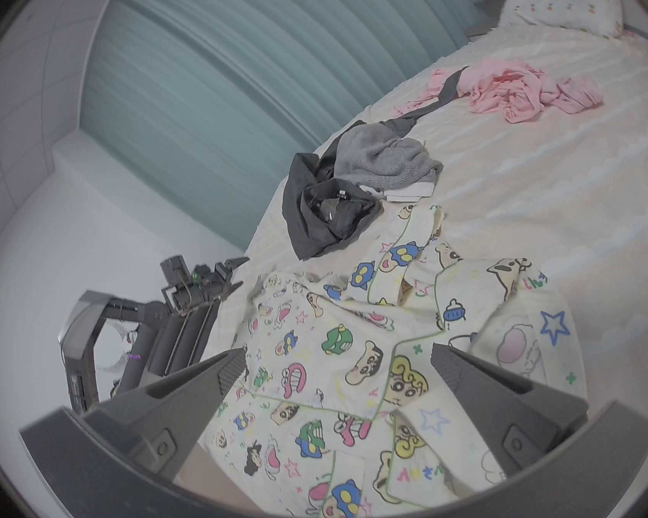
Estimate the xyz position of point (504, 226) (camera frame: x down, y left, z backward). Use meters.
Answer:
(-0.032, -0.185, -0.157)

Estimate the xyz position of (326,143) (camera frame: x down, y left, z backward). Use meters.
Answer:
(-0.650, -0.010, -1.022)

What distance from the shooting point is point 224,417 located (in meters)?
0.315

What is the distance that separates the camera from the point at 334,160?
442 millimetres

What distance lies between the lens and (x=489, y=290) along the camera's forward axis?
11.6cm

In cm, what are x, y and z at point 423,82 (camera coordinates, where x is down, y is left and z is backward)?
(-66.7, -37.0, -53.6)

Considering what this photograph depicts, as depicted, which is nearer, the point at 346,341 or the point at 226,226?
the point at 346,341

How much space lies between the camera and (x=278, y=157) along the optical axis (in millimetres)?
1480

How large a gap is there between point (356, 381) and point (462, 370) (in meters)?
0.152

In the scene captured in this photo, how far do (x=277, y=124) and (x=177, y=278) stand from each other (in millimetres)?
1363

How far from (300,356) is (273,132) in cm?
155.3

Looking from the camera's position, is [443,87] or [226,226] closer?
[443,87]

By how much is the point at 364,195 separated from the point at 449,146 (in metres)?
0.184

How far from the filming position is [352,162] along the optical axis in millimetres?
343

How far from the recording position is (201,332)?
1763mm

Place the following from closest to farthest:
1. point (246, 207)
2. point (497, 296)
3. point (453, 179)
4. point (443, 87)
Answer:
point (497, 296) → point (453, 179) → point (443, 87) → point (246, 207)

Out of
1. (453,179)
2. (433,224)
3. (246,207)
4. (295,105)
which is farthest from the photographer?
(246,207)

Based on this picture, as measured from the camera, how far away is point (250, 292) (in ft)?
1.914

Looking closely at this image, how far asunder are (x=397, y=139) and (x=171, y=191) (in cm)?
239.7

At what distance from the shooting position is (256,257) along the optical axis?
2.457 ft

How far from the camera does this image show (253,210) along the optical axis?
1.966m

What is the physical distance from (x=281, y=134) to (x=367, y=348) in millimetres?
1570
